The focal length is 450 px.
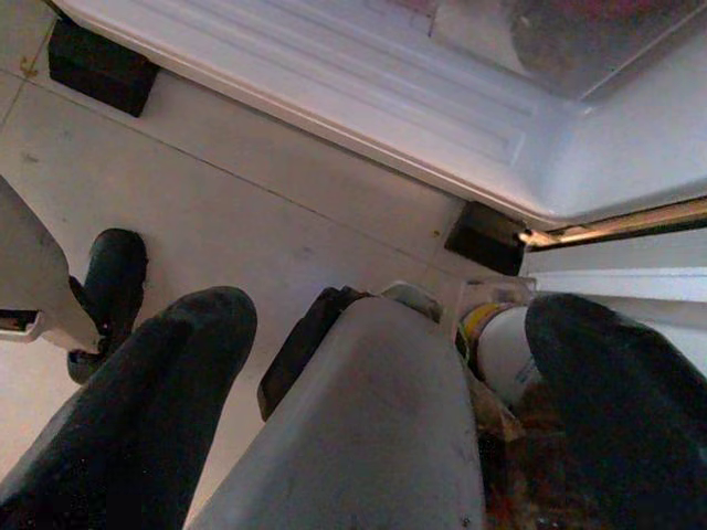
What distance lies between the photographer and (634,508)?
0.068m

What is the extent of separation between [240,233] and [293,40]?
0.769ft

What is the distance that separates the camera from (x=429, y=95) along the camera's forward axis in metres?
0.471

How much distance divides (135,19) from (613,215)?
531 millimetres

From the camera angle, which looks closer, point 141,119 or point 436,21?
point 436,21

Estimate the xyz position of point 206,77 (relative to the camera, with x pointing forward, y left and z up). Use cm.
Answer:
(52.3, 17.2, 21.2)

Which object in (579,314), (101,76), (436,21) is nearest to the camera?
(579,314)

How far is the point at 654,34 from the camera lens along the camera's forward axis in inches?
13.64

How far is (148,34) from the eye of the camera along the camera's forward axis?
0.504 m

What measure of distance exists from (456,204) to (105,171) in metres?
0.438

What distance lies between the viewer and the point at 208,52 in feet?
1.640

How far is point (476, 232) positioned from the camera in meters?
0.541

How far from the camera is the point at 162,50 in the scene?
20.12 inches

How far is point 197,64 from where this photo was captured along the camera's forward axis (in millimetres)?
513

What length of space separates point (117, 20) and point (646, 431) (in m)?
0.607

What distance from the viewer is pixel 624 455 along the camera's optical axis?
0.230ft

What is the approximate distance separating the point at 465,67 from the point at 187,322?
1.515 ft

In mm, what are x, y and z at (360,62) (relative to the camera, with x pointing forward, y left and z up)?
(469, -7, 206)

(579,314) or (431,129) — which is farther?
(431,129)

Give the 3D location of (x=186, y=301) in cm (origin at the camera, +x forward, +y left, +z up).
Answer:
(8.2, 3.1, -0.8)

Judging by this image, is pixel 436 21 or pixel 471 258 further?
pixel 471 258

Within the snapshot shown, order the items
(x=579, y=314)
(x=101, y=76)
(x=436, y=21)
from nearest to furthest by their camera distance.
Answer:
(x=579, y=314)
(x=436, y=21)
(x=101, y=76)

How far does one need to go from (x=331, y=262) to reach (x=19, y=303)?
32.3 centimetres
